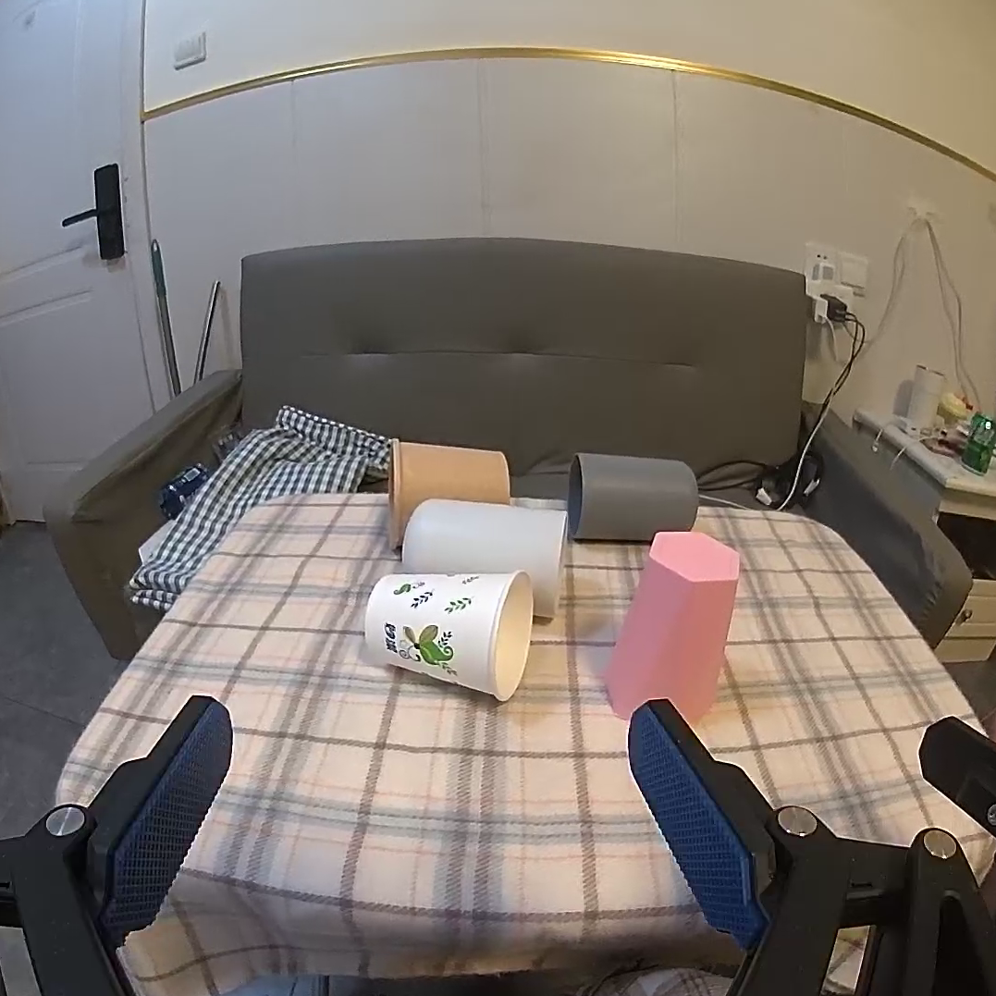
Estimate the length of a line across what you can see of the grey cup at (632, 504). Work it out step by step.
Real size ≈ 7.0 cm
Edge pixels: (631, 542), (634, 456)
Apparent size = √((634 - 631)² + (542 - 456)²) = 86 px
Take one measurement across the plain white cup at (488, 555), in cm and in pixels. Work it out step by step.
Real size ≈ 10.2 cm
Edge pixels: (403, 546), (562, 564)
Apparent size = √((562 - 403)² + (564 - 546)²) = 160 px
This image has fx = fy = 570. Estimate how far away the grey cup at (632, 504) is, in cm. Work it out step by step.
Depth = focal length × real size / apparent size = 570 × 7.0 / 86 = 46.4 cm
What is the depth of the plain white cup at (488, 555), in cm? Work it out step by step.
Depth = focal length × real size / apparent size = 570 × 10.2 / 160 = 36.3 cm
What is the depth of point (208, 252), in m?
1.120
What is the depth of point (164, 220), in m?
1.087
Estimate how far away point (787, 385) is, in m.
0.919
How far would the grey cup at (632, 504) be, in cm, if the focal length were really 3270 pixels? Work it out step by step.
Depth = focal length × real size / apparent size = 3270 × 7.0 / 86 = 266.2 cm
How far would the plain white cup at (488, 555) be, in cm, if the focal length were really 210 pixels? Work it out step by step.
Depth = focal length × real size / apparent size = 210 × 10.2 / 160 = 13.4 cm
